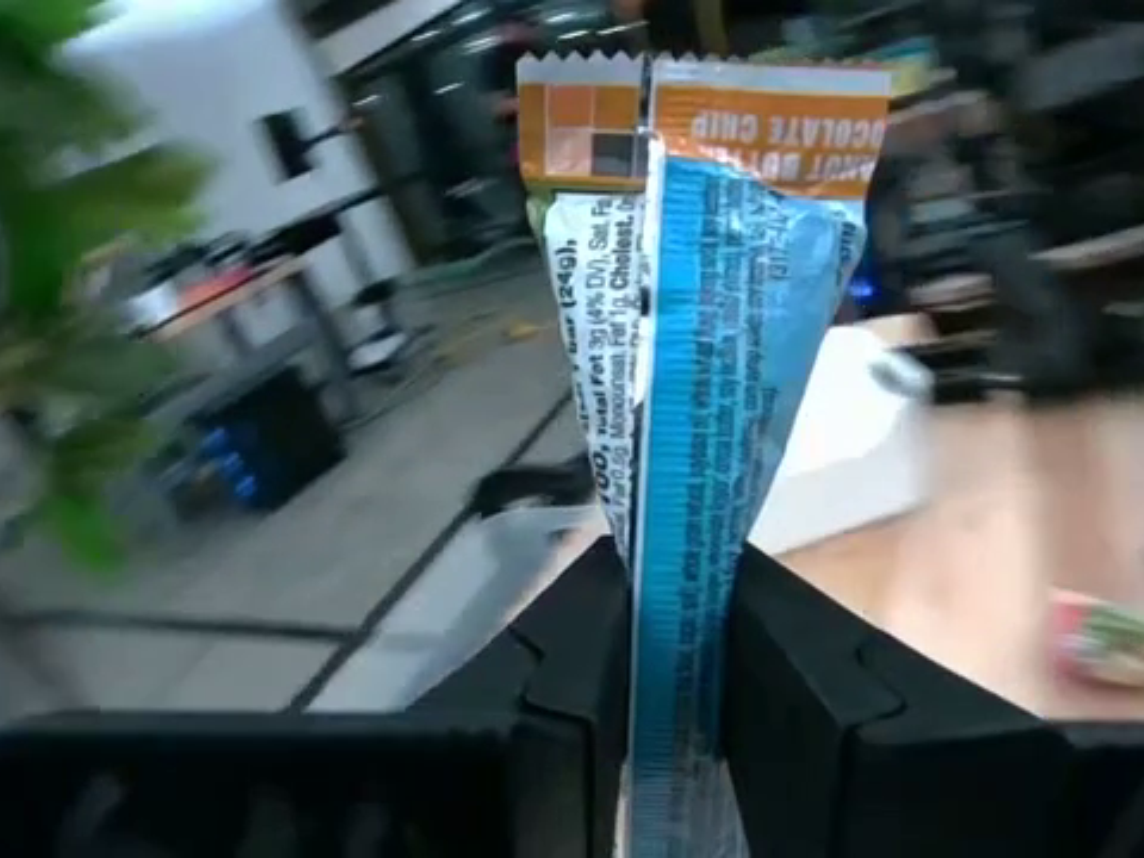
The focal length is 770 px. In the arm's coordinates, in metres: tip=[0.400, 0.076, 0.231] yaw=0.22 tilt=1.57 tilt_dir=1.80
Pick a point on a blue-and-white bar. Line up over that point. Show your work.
Blue-and-white bar: pixel (704, 311)
Going straight down, the gripper lands at: (673, 571)
Offset right in the image ≈ 0.014 m
Offset up in the image ≈ -0.017 m, after correcting for the viewing angle (in raw pixels, the point is above the landing spot)
Image right, in the arm's axes = (cos(yaw), sin(yaw)) = (cos(0.22), sin(0.22)) = (0.976, 0.218)
Image up, in the arm's axes = (-sin(yaw), cos(yaw)) = (-0.218, 0.976)
Move = offset right × image right + offset up × image up = 0.014 × (0.976, 0.218) + (-0.017) × (-0.218, 0.976) = (0.017, -0.014) m
New position = tip + move = (0.400, 0.076) + (0.017, -0.014) = (0.417, 0.062) m
Length of the move = √(0.017² + (-0.014)²) = 0.022 m
Lined up before the move (within 0.02 m)? 0.022 ≥ 0.02, so no
